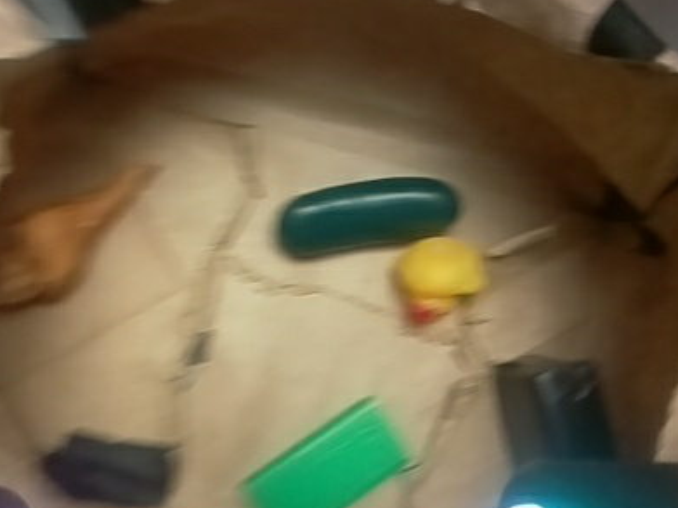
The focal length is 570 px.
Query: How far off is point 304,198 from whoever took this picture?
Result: Roughly 23.1 centimetres
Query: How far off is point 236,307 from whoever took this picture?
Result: Roughly 23.4 centimetres
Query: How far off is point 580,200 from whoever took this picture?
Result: Roughly 26.2 centimetres
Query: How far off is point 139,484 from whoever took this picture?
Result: Roughly 20.6 centimetres
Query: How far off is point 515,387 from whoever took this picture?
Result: Roughly 22.2 centimetres
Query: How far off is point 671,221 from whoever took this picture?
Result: Roughly 20.6 centimetres
